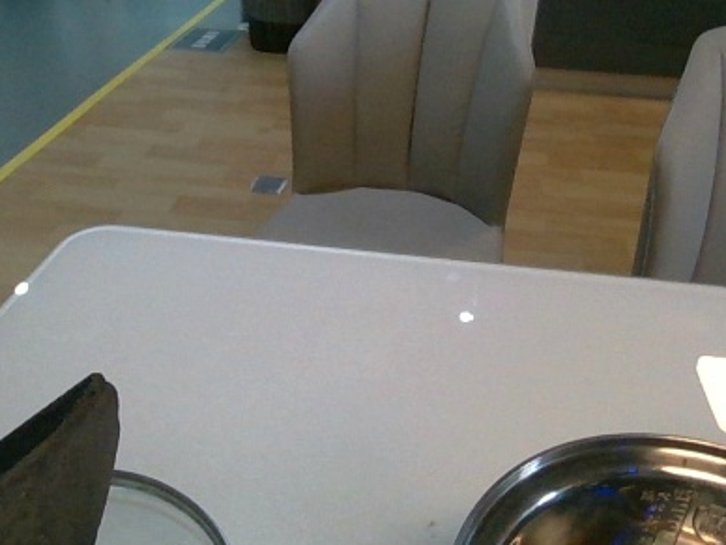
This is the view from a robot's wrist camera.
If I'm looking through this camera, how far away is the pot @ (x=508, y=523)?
Roughly 0.343 meters.
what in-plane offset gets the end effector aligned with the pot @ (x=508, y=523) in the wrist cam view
0.062 meters right and 0.211 meters down, roughly.
